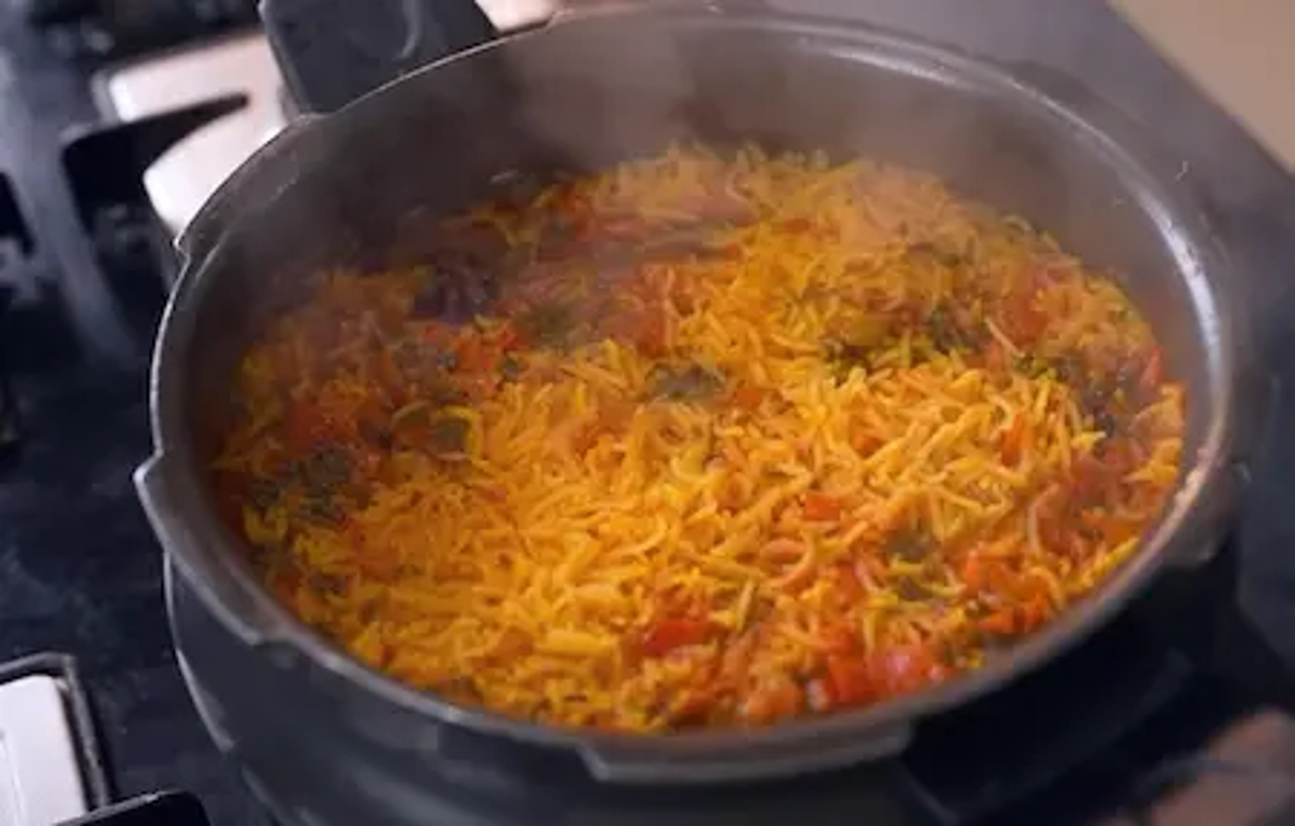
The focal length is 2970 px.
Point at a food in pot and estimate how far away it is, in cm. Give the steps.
Pixel: (697, 441)
Endpoints: (223, 484), (1181, 407)
Span in pixels = sqrt((1181 - 223)^2 + (484 - 407)^2) = 961 px
True span ≈ 20.5 cm
Distance from the camera = focal length * true span / span in pixels = 2970 * 20.5 / 961 = 63.4 cm
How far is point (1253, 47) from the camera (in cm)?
74.1
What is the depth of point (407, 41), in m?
0.66
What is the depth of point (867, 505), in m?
0.62
